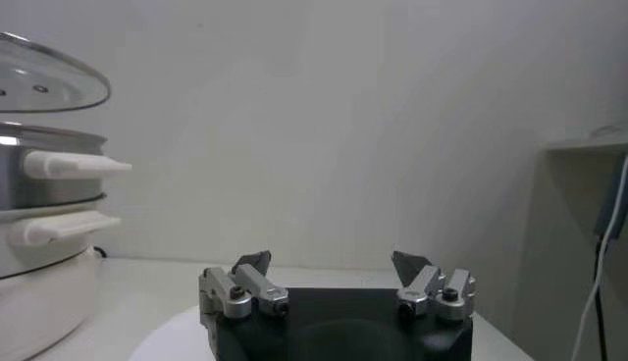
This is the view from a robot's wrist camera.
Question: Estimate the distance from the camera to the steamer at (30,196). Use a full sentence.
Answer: Relative to the camera, the steamer at (30,196) sits at a depth of 0.275 meters.

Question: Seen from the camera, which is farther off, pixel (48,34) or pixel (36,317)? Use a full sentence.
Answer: Ranking pixel (48,34) and pixel (36,317) by depth, the farther comes out as pixel (48,34).

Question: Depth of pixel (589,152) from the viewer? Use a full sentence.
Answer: From the viewpoint of this photo, pixel (589,152) is 0.640 meters away.

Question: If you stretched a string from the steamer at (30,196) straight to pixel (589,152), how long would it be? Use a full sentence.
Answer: The distance from the steamer at (30,196) to pixel (589,152) is 0.868 meters.

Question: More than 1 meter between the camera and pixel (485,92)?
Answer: No.

